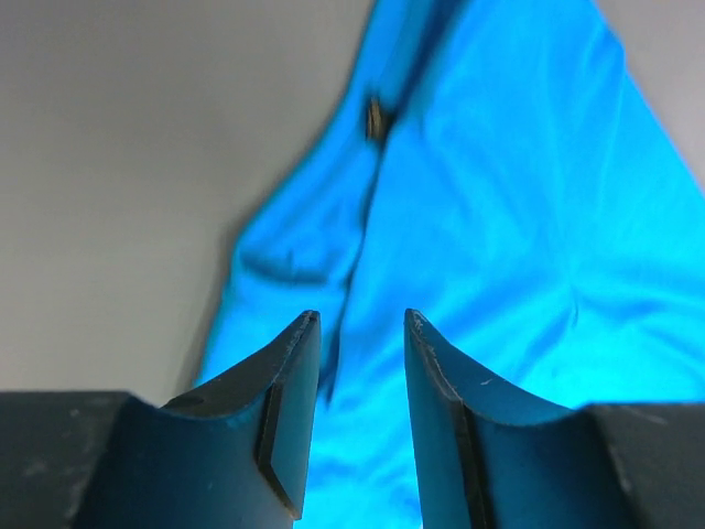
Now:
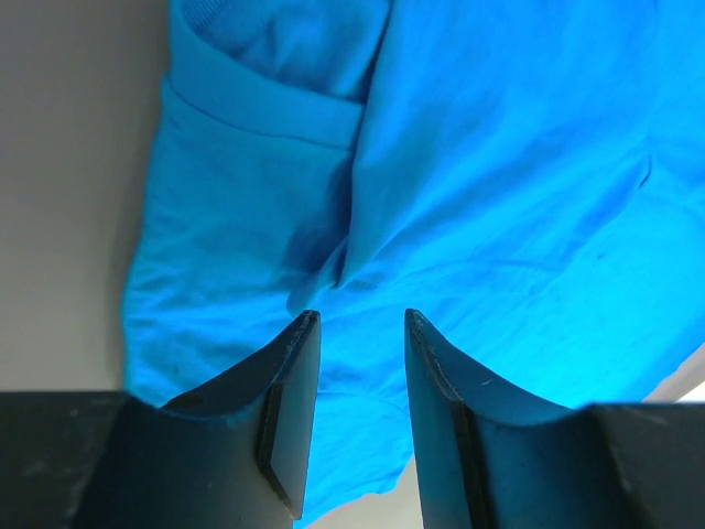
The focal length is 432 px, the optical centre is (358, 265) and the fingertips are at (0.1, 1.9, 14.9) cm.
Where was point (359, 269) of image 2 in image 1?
[345, 390]
